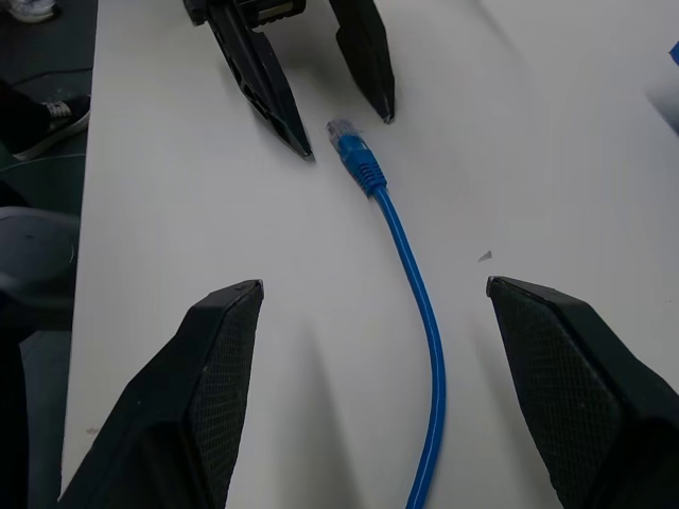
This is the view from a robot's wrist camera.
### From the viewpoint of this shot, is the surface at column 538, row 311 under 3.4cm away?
no

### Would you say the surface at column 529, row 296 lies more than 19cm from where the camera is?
no

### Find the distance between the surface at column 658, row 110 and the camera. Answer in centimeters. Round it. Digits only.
21

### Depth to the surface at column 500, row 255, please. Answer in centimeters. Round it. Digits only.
17

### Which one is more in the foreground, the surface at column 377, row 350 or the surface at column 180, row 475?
surface at column 180, row 475

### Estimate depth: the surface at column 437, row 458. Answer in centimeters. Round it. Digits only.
14

